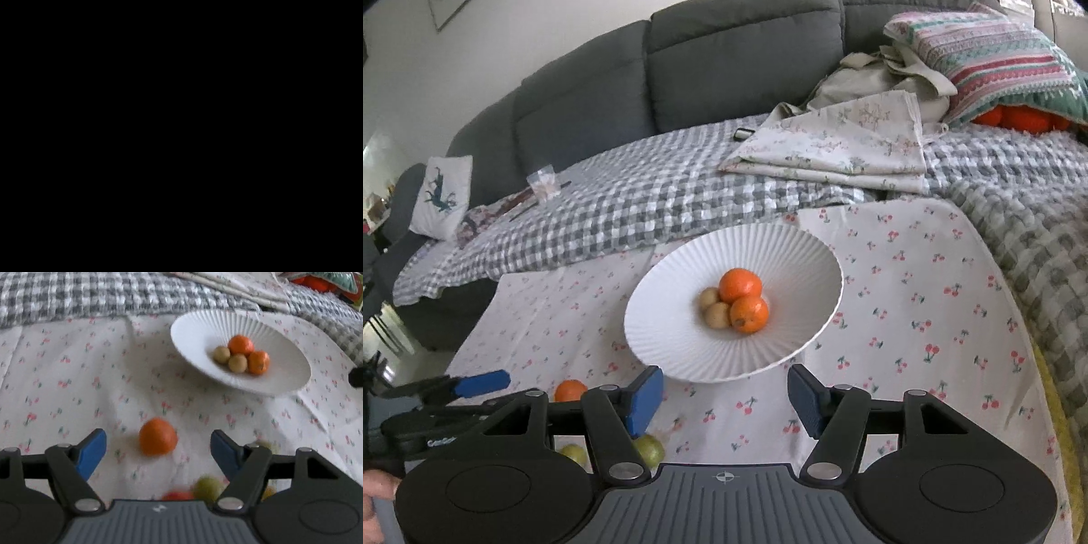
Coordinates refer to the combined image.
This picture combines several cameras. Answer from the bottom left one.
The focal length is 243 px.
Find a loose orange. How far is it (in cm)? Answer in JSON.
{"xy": [157, 436], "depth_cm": 21.0}
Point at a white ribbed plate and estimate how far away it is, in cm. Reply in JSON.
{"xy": [194, 329], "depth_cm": 36.8}
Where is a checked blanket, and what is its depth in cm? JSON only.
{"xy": [64, 288], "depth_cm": 40.0}
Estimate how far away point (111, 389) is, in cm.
28.5
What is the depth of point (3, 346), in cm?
33.0
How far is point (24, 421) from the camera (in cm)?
23.3
